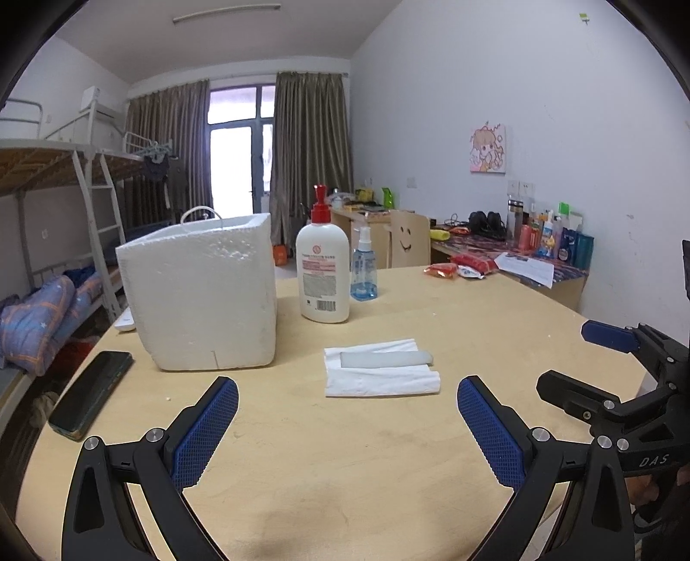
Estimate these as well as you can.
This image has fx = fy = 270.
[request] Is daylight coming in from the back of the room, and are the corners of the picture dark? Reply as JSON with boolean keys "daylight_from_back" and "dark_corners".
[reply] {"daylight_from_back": true, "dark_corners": true}
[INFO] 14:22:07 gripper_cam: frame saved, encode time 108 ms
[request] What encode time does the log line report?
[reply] The log line reports an encode time of 108 ms.
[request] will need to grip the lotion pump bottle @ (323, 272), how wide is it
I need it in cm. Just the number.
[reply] 7.5
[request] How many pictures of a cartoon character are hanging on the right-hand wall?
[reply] There is one cartoon picture hanging on that wall.
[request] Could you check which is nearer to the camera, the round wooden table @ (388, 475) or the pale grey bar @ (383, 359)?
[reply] round wooden table
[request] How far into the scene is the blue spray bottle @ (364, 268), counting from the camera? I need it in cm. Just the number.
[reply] 45.5
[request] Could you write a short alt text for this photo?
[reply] A gripper reaches over a pale wooden table in a room with bunk beds, with a white foam box, bottles and a folded white cloth on the table.
